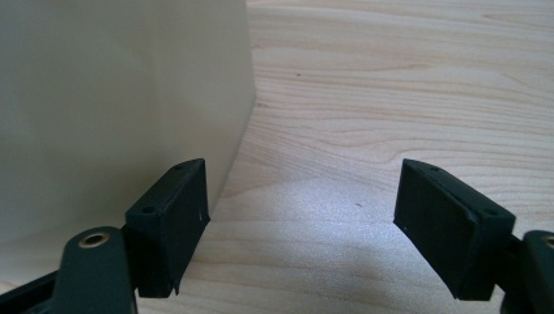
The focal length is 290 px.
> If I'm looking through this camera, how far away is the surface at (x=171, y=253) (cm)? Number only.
6.9
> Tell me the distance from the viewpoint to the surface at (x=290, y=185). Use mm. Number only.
142
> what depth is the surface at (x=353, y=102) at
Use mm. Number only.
169
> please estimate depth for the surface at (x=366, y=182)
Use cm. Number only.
14.0
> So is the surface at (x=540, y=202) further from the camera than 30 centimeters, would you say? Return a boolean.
false
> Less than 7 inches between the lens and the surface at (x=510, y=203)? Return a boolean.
true
